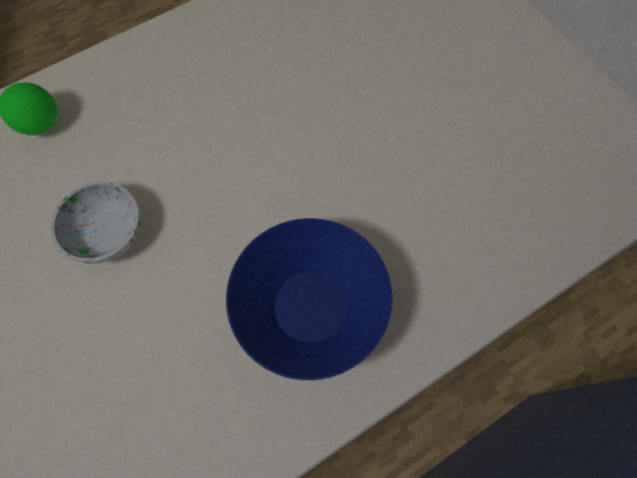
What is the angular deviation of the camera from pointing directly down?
roughly 21 deg
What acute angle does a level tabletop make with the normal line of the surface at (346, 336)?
roughly 41 deg
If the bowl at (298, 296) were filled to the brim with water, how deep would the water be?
roughly 4.5 centimetres
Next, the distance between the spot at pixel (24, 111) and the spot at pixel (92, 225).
roughly 14.1 centimetres
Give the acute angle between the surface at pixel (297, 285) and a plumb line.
roughly 90 deg
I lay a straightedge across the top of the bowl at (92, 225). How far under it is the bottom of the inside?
roughly 2.7 centimetres
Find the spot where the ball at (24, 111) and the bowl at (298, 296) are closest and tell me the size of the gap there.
roughly 27.9 centimetres
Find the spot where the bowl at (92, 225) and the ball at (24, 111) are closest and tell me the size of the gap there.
roughly 9.6 centimetres
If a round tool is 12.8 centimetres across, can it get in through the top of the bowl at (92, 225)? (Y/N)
N
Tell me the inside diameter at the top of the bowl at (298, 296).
roughly 14.5 centimetres
